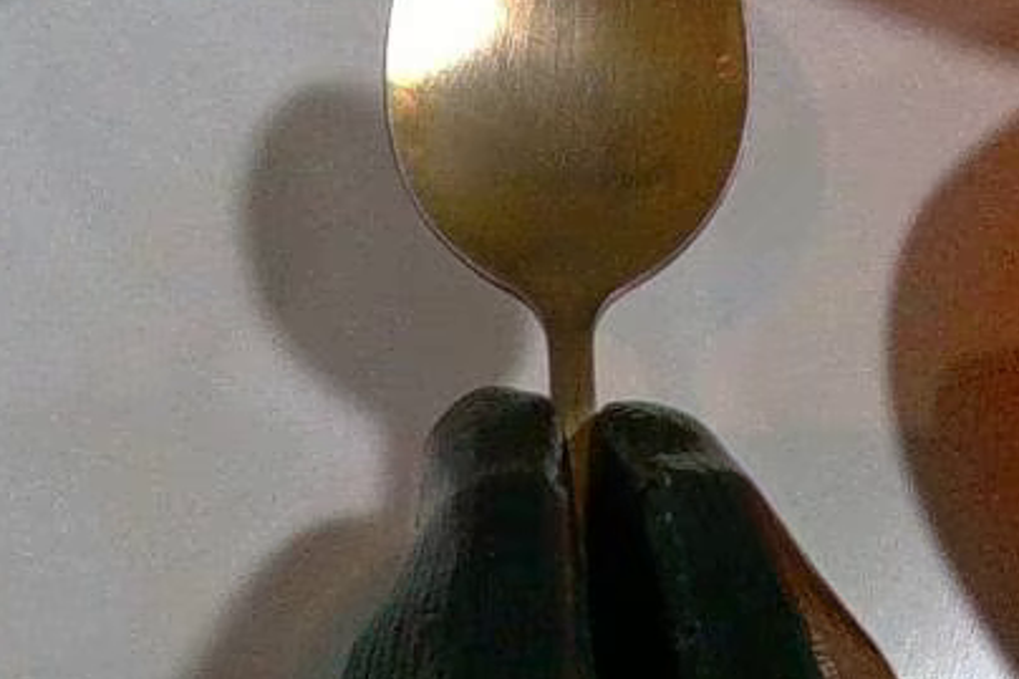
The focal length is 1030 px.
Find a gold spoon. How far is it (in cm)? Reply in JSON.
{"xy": [566, 34], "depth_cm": 11.4}
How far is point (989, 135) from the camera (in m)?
0.14
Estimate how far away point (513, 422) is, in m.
0.10
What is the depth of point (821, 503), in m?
0.12
